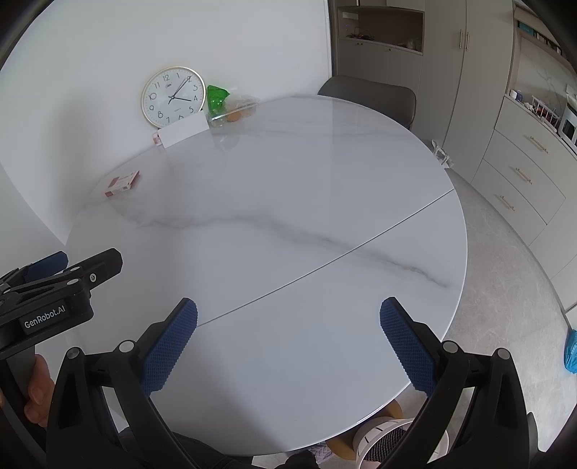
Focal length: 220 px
<question>Need depth of the table near (289, 202) from the camera.
[1] 89.8 cm
[2] 46.0 cm</question>
<answer>2</answer>
<question>is pixel (369, 384) further away than 10 cm from cam
[1] Yes
[2] No</question>
<answer>1</answer>
<question>Is the camera more than 33 cm away from the box near (122, 183)?
[1] Yes
[2] No</question>
<answer>1</answer>
<question>What is the distance between the box near (122, 183) and pixel (174, 174), measured point to point?
[1] 11.6 cm
[2] 22.6 cm</question>
<answer>2</answer>
<question>What distance separates pixel (445, 113) from the table near (289, 202)?
[1] 110.3 cm
[2] 185.4 cm
[3] 523.6 cm
[4] 311.6 cm</question>
<answer>2</answer>
<question>Quick one: how much further out is pixel (337, 51) than pixel (304, 210)?
[1] 90.4 cm
[2] 151.1 cm
[3] 54.1 cm</question>
<answer>2</answer>
<question>I want to know how far pixel (174, 174) is from the camera.
[1] 12.6 cm
[2] 34.9 cm
[3] 58.2 cm
[4] 21.0 cm</question>
<answer>3</answer>
<question>Quick one: depth of pixel (445, 113)?
[1] 272.3 cm
[2] 568.4 cm
[3] 130.4 cm</question>
<answer>3</answer>
